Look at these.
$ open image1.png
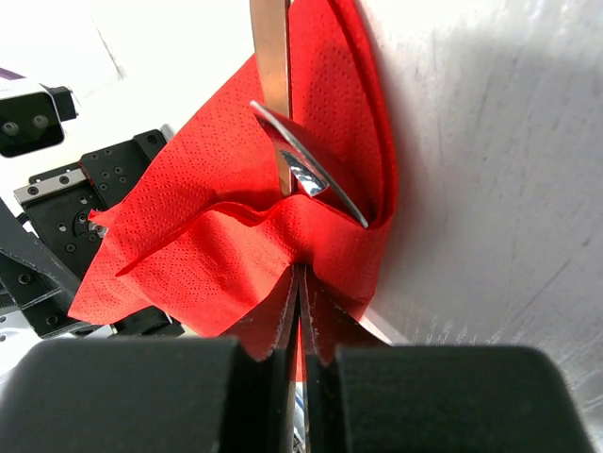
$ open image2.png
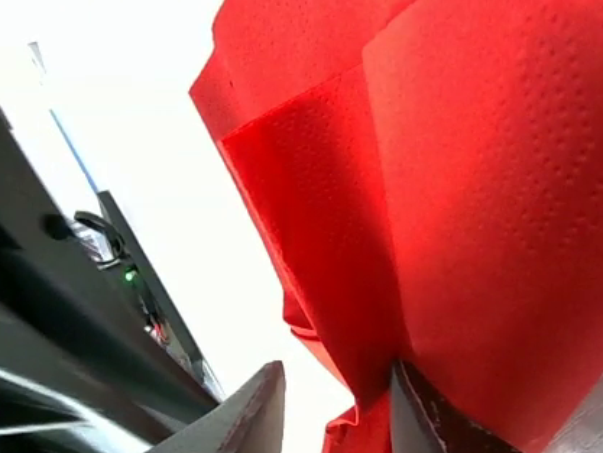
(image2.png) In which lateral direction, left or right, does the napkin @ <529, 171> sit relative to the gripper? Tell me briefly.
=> For the napkin @ <529, 171>, it's right.
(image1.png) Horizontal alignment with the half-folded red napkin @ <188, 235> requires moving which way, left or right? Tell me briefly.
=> Left for the half-folded red napkin @ <188, 235>.
